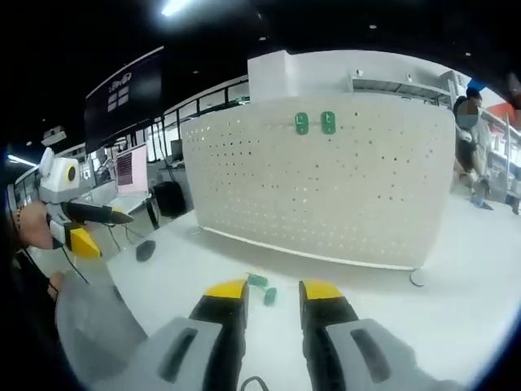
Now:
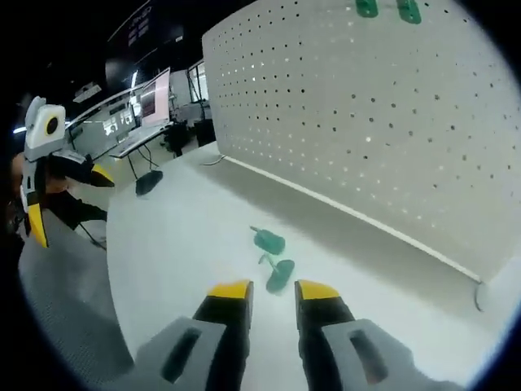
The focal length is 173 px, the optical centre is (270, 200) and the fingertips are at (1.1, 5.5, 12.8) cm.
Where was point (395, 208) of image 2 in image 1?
[345, 247]
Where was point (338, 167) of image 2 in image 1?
[297, 227]
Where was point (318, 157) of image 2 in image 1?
[282, 223]
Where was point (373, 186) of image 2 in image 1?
[324, 235]
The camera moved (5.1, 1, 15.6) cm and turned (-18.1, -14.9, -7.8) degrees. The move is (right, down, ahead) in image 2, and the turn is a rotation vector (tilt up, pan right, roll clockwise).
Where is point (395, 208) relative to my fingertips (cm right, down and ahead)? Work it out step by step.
Same point in image 1: (345, 247)
Lens distortion: too large to triangulate
Estimated depth ≈ 19.5 cm
Right of the camera ≈ 17.3 cm
Down from the camera ≈ 1.2 cm
Offset = (right, down, depth) - fingertips = (17.3, 1.2, 19.5) - (1.1, 5.5, 12.8) = (16.2, -4.3, 6.7) cm
Is that point where the fingertips would close? no
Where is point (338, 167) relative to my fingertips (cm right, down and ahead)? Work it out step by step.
Same point in image 1: (297, 227)
Lens distortion: too large to triangulate
Estimated depth ≈ 23.7 cm
Right of the camera ≈ 9.9 cm
Down from the camera ≈ -4.8 cm
Offset = (right, down, depth) - fingertips = (9.9, -4.8, 23.7) - (1.1, 5.5, 12.8) = (8.8, -10.3, 10.9) cm
Is that point where the fingertips would close? no
